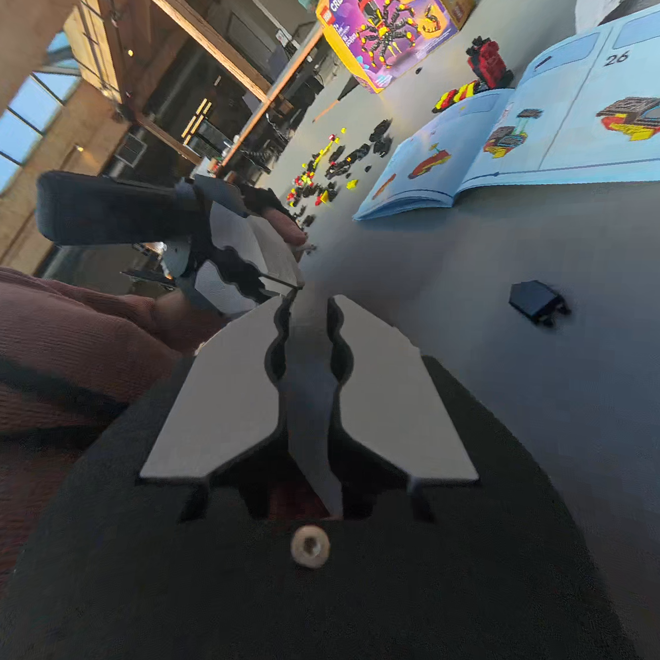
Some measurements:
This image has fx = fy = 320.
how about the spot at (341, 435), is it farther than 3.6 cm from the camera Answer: Yes.
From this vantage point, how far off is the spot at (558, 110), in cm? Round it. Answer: The spot at (558, 110) sits about 19 cm away.
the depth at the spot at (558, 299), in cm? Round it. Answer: The camera is 15 cm from the spot at (558, 299).
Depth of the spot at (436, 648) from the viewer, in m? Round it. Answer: It's about 0.04 m away.
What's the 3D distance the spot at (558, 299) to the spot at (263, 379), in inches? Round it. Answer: Estimated: 6 in.
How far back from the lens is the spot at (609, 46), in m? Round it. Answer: 0.19 m.
